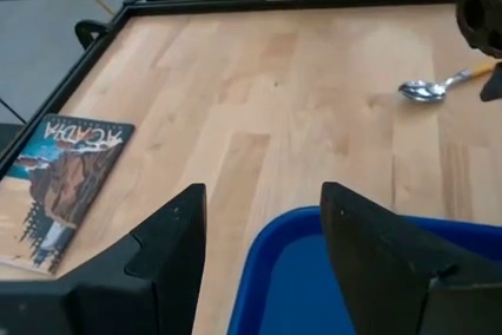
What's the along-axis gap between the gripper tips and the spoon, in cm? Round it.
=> Along the gripper's pointing direction, the spoon lies ahead of the fingertips by 35 cm.
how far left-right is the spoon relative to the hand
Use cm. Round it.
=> Seen from the wrist camera, the spoon is offset from the fingertips by 22 cm to the right.
